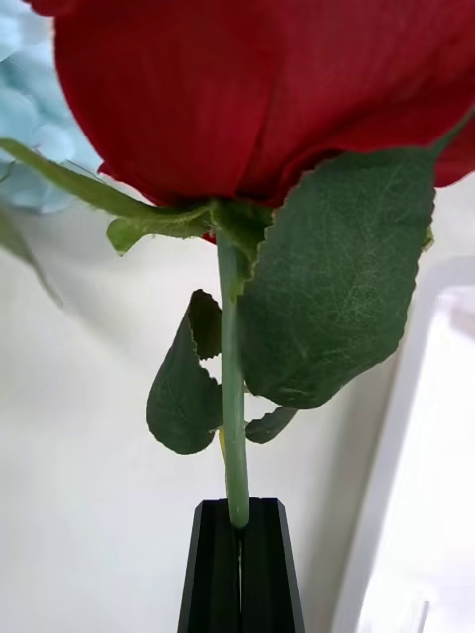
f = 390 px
The z-distance from the camera to the surface at (407, 548) is 27.9 centimeters.
The estimated depth of the surface at (202, 279) from the camera is 25.0 centimeters.
The range from the camera to the surface at (405, 513) is 27.8 centimeters.
Taking depth into account, the surface at (308, 539) and the surface at (340, 534) are 2.4 centimeters apart.
The z-distance from the camera to the surface at (308, 539) is 26.7 centimeters.
The camera depth at the surface at (414, 313) is 27.4 centimeters.
